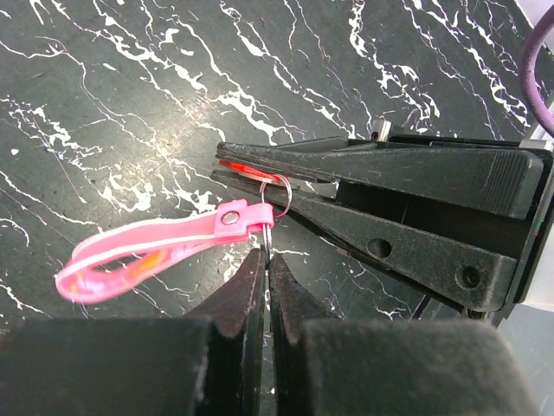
pixel (x=190, y=398) or pixel (x=376, y=286) in front: pixel (x=190, y=398)
pixel (x=51, y=270) depth estimate: 27 cm
depth of pixel (x=124, y=54): 29 cm
est. distance pixel (x=160, y=37) to pixel (x=190, y=398): 34 cm
pixel (x=160, y=37)-pixel (x=389, y=68) closer to camera: pixel (x=160, y=37)
straight-line distance pixel (x=124, y=54) to pixel (x=51, y=270): 19 cm
pixel (x=473, y=142) range from camera: 15 cm
